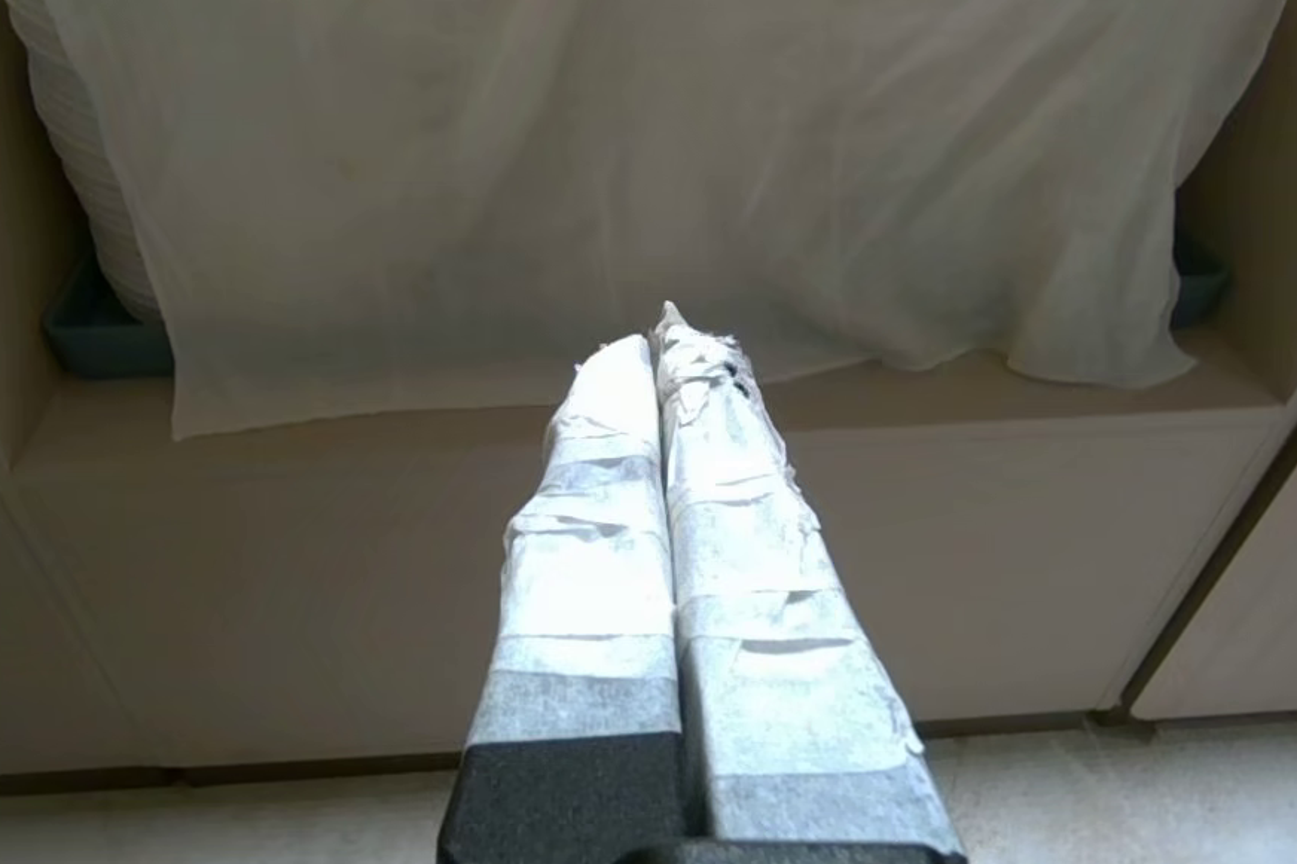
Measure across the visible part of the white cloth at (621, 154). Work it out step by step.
Real span ≈ 66.5 cm
Edges: (109, 154), (1198, 154)
Span in the image = 1198 - 109 = 1089 px
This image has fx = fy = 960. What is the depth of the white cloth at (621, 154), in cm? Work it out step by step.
Depth = focal length * real span / span in the image = 960 * 66.5 / 1089 = 58.6 cm
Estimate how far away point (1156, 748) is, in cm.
85.4
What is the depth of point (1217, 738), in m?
0.863
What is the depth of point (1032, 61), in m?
0.552
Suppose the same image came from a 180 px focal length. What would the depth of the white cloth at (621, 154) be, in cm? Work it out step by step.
Depth = focal length * real span / span in the image = 180 * 66.5 / 1089 = 11.0 cm
